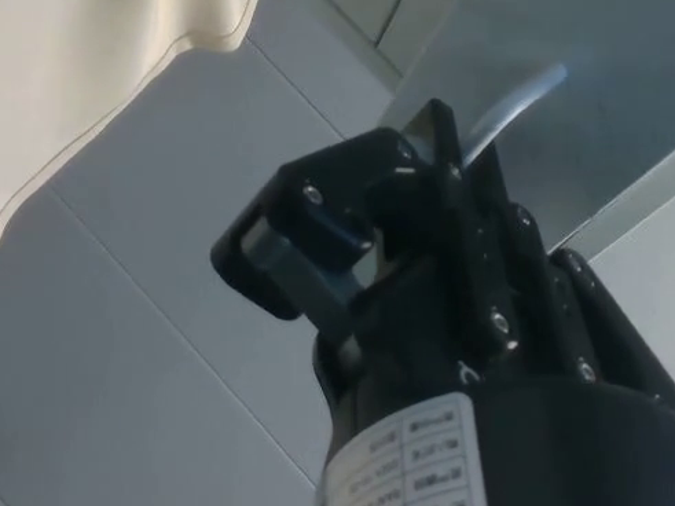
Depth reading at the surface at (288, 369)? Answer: 1.31 metres.
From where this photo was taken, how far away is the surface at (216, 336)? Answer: 1.33 metres.
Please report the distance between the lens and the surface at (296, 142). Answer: 1.33 metres.
